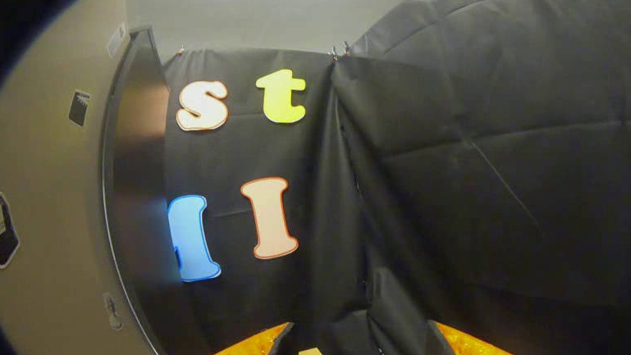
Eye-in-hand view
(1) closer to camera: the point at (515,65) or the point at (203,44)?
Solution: the point at (515,65)
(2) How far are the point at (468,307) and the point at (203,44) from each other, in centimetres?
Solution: 137.1 centimetres
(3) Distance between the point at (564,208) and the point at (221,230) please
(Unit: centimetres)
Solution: 89.1 centimetres
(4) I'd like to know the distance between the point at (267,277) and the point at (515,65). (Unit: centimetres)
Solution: 97.0 centimetres
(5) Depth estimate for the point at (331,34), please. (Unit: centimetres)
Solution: 111.5 centimetres
